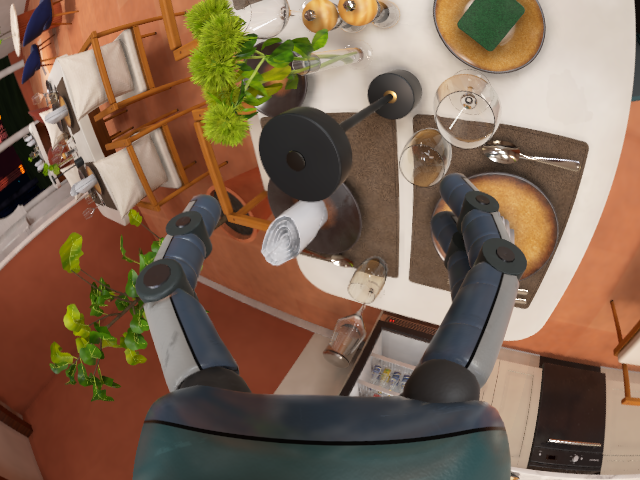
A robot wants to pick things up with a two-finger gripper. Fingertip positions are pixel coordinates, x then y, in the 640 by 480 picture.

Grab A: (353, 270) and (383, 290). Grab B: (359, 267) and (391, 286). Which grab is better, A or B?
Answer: A

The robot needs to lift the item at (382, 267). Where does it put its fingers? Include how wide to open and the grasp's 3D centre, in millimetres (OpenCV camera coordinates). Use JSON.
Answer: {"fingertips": [[353, 269], [385, 287]], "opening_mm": 87, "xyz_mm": [116, 91, 653]}

